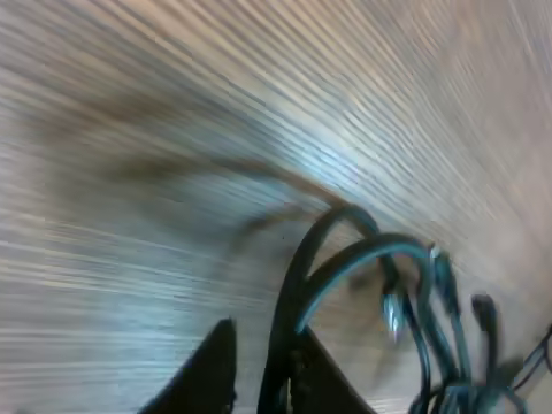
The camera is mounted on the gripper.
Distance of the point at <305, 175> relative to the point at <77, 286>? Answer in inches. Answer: Going straight from the point at <77, 286> to the point at <305, 175> covers 3.3 in.
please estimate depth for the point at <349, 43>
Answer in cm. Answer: The range from the camera to the point at <349, 43> is 12.6 cm.
